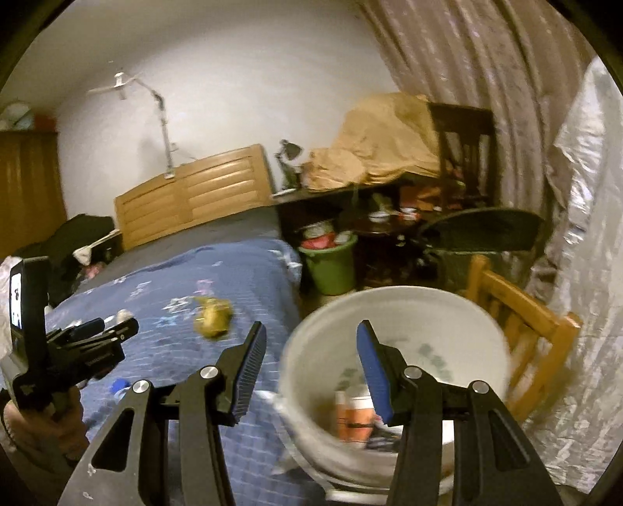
Measure how far the green bin @ (331, 261) and the dark table @ (382, 230) are from each other. I need it in inches. Leave out the unit.
15.9
For the log: distance between the surface at (303, 423) and the dark wicker chair @ (483, 234)? I need it in inches. Leave out the unit.
26.6
Depth-wise, how much farther is the white bucket @ (428, 311) than the surface at (303, 423)? I need it in inches. Leave out the unit.
5.6
Is the dark table @ (382, 230) more than 78 inches from where the picture was taken? Return a boolean.
False
